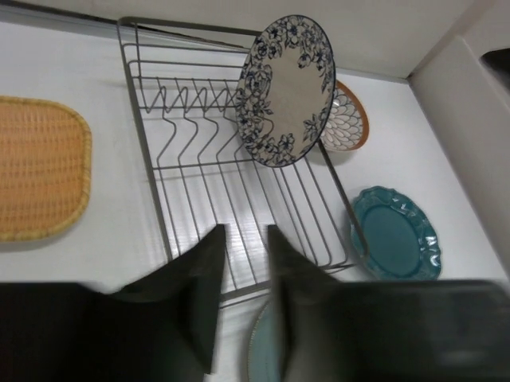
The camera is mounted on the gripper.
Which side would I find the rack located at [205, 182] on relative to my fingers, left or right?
left

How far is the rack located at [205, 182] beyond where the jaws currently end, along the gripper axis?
roughly 23.4 cm

